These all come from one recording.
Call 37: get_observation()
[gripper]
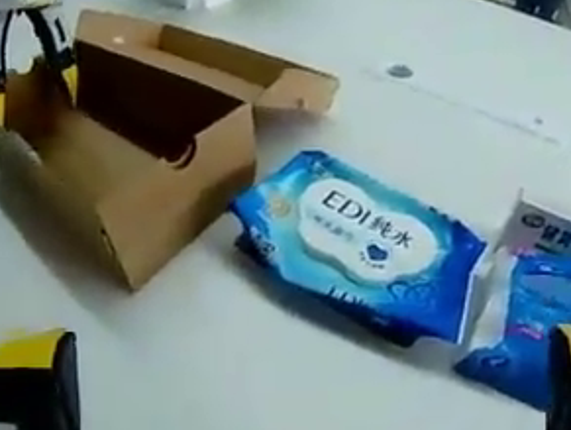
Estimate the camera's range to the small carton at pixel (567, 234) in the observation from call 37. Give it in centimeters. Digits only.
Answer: 26.8
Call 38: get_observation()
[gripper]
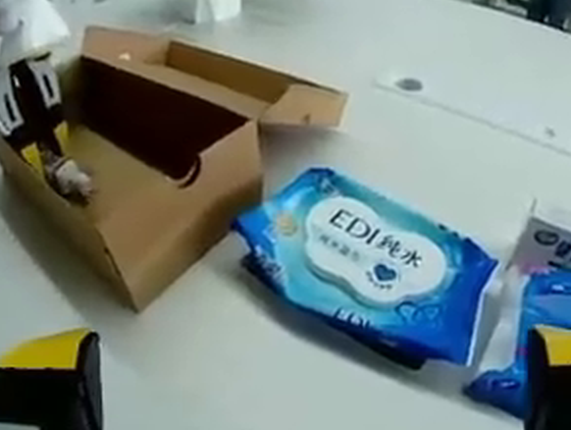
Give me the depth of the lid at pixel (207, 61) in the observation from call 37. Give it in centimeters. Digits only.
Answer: 51.9
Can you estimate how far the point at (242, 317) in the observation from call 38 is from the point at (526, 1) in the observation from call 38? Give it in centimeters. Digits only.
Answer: 295.2
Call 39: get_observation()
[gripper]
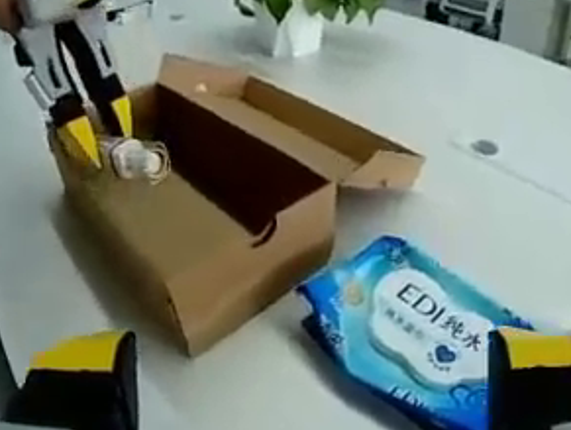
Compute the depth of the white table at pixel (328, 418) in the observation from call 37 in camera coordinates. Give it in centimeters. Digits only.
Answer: 23.5
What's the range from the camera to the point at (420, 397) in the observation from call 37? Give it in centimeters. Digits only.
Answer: 24.2
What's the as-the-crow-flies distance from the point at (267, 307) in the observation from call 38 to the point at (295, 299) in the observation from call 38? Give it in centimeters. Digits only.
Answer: 3.7
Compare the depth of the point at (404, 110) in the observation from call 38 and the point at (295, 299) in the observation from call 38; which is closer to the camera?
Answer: point at (295, 299) in the observation from call 38
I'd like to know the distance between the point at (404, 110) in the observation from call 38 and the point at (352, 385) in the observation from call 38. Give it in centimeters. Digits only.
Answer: 36.0
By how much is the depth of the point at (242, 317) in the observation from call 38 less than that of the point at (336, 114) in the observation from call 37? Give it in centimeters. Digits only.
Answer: 17.4
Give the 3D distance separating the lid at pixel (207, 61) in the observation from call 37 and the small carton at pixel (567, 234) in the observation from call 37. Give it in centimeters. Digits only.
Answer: 46.9
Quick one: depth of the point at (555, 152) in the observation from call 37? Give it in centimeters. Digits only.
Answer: 42.1
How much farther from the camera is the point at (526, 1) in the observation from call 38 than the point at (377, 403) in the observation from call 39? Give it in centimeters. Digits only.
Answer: 193.1
